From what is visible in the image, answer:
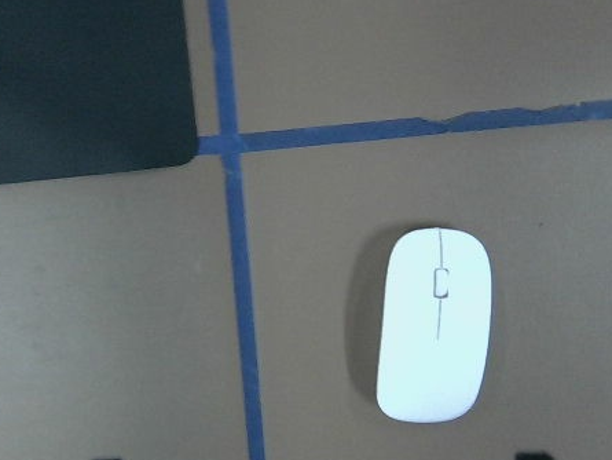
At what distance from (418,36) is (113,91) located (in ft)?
0.529

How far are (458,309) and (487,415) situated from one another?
7.8 centimetres

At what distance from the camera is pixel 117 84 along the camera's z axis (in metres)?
0.330

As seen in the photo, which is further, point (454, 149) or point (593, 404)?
point (593, 404)

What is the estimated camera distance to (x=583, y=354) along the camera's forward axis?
0.382m

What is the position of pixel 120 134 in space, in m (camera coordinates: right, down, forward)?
(-0.098, -0.051, 0.335)

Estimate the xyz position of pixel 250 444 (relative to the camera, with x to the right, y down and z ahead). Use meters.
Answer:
(-0.033, 0.128, 0.380)

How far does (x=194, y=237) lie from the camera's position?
35.1 cm

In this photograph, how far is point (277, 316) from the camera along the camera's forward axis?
1.194ft

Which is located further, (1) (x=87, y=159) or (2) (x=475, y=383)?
(2) (x=475, y=383)

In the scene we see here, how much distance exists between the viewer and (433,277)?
351 millimetres

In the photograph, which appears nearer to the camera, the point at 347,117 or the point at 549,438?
the point at 347,117

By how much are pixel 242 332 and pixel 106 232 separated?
0.312 feet

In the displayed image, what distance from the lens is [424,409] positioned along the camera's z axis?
371mm

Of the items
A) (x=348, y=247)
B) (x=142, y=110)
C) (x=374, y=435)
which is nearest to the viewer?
(x=142, y=110)

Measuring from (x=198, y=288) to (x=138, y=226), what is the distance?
48mm

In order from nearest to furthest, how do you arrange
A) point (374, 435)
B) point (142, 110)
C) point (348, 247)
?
point (142, 110) → point (348, 247) → point (374, 435)

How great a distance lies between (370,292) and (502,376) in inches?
3.74

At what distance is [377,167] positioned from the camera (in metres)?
0.350

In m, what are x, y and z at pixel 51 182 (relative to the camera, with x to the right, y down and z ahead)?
(-0.137, -0.026, 0.338)

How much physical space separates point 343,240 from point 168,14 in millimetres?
151

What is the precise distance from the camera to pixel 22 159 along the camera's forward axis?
0.334 metres

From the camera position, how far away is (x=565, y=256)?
36.9cm
